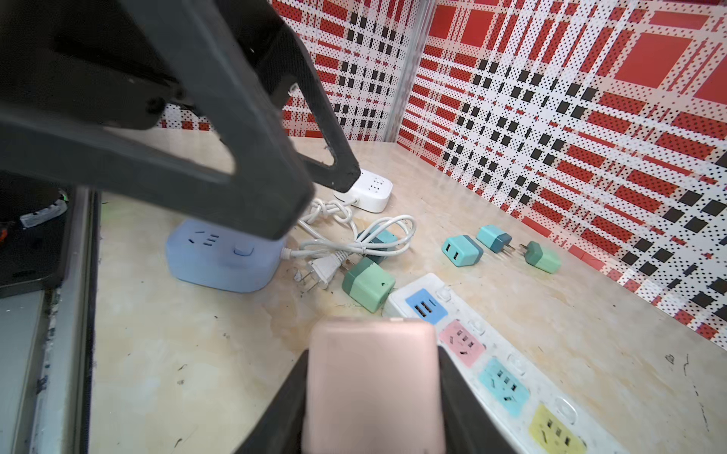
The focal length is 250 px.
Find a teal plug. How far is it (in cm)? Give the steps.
Pixel: (460, 248)
Edge pixels: (451, 261), (472, 240)
Size in the image = √((472 - 451)² + (261 - 240)²) = 30 px
Physical size ≈ 4.6 cm
Depth = focal length · physical size / size in the image = 250 · 4.6 / 30 = 38.3 cm
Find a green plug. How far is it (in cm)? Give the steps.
Pixel: (367, 284)
Edge pixels: (350, 270), (386, 297)
Size in the image = √((386 - 350)² + (297 - 270)²) = 45 px
Physical size ≈ 4.6 cm
Depth = focal length · physical size / size in the image = 250 · 4.6 / 45 = 25.6 cm
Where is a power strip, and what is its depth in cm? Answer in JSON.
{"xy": [539, 418], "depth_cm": 19.3}
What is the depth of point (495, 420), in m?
0.187
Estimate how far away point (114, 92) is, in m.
0.084
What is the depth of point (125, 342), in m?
0.185
